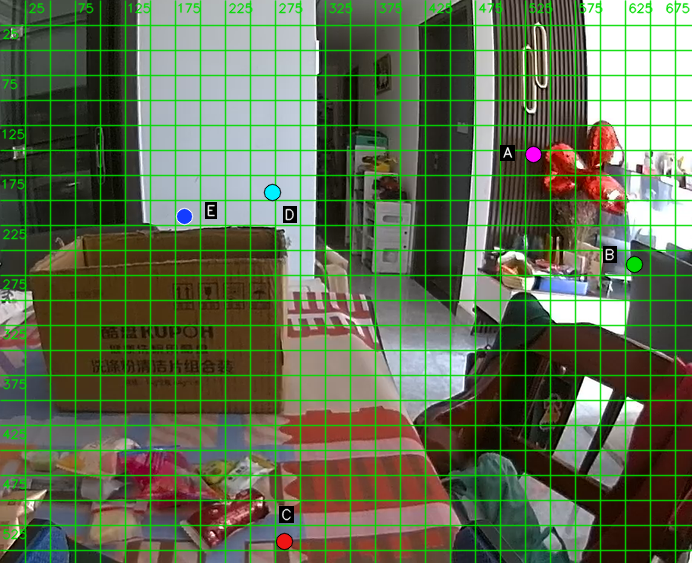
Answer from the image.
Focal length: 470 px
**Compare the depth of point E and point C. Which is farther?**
Point E.

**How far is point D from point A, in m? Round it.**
Approximately 1.7 metres.

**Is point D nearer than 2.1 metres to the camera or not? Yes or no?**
Yes.

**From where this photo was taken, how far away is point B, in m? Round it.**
Approximately 1.3 metres.

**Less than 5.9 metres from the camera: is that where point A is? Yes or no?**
Yes.

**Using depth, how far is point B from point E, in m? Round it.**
Approximately 1.5 metres.

